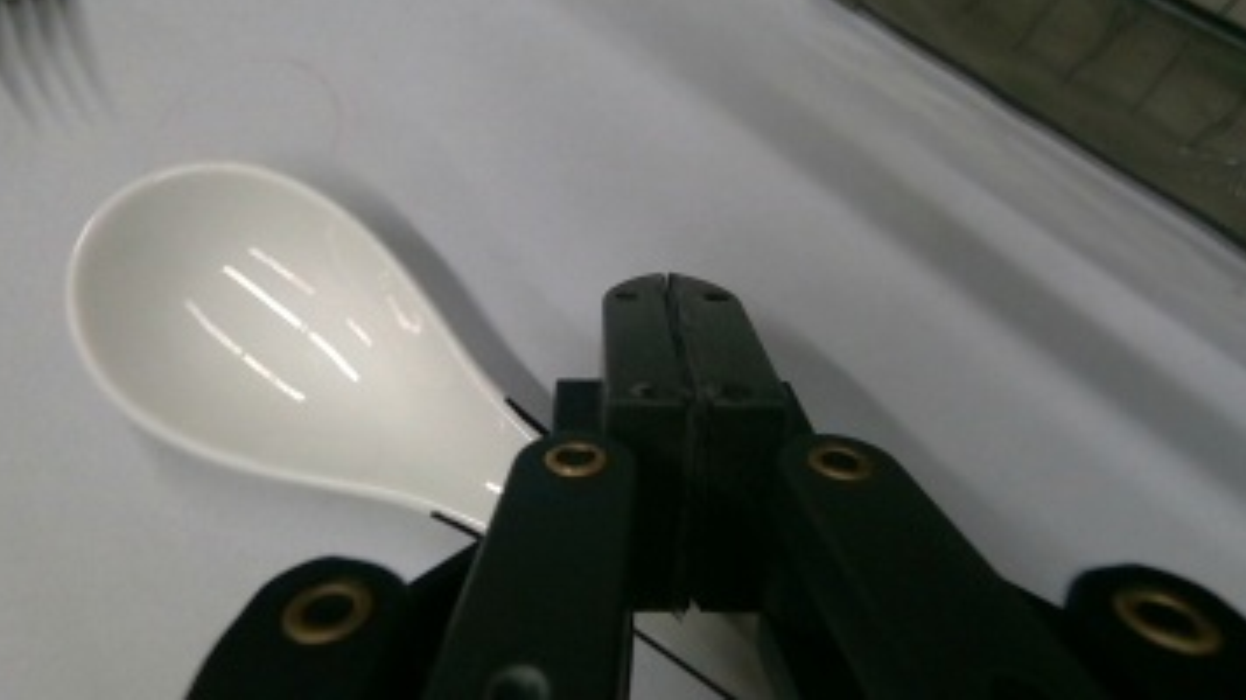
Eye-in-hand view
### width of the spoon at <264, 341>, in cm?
4.1cm

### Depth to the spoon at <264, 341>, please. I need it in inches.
4.8in

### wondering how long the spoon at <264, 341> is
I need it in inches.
2.7in

